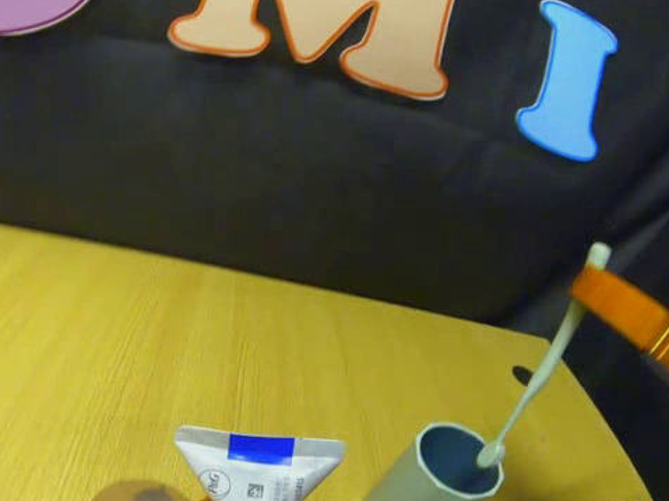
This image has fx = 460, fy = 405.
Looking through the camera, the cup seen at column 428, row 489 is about 25 cm away.
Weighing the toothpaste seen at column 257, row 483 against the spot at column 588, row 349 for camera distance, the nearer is the toothpaste seen at column 257, row 483.
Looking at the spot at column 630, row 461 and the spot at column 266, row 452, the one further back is the spot at column 630, row 461.
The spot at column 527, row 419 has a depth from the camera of 51 cm.
